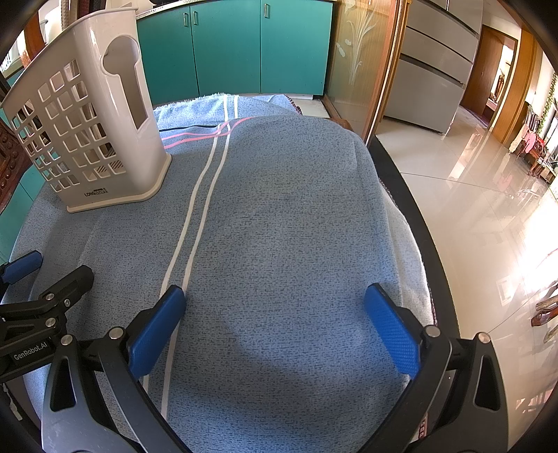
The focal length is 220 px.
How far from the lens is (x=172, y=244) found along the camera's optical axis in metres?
0.134

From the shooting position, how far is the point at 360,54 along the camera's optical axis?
656 mm

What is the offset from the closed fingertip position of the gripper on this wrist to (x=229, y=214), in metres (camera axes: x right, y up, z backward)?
(-0.033, 0.045, -0.015)

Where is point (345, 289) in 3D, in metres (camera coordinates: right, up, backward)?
(0.040, -0.036, -0.114)

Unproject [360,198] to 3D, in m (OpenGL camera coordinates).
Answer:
(0.061, 0.021, -0.147)

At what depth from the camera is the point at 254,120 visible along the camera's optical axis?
191mm

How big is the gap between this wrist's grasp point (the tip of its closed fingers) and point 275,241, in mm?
27

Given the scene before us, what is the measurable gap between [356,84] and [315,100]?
59.0 centimetres

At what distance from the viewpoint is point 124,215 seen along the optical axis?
0.149 m

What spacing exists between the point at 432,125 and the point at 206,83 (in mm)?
1676

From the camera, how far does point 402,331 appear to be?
0.219ft

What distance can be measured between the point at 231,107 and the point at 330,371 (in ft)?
0.844

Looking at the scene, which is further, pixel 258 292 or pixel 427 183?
pixel 427 183

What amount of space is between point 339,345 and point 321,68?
149.2cm

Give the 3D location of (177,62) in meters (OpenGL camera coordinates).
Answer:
(-0.635, 1.055, -0.968)

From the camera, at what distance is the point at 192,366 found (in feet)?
0.295

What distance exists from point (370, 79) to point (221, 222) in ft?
2.807

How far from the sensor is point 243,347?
0.098 metres

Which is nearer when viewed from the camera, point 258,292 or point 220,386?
point 220,386

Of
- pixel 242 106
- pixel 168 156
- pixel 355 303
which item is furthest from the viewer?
pixel 242 106

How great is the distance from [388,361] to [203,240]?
0.442ft

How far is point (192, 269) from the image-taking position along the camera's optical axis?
12.3cm

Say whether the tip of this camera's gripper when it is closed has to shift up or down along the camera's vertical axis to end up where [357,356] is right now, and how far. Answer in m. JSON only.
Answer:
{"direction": "down", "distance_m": 0.032}

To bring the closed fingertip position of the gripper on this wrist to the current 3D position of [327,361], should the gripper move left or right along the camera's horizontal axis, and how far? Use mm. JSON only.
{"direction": "right", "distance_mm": 26}

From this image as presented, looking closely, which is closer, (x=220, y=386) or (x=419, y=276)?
(x=220, y=386)

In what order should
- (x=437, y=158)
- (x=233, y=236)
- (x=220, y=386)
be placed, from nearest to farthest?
(x=220, y=386), (x=233, y=236), (x=437, y=158)

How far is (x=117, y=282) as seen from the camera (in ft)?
0.377
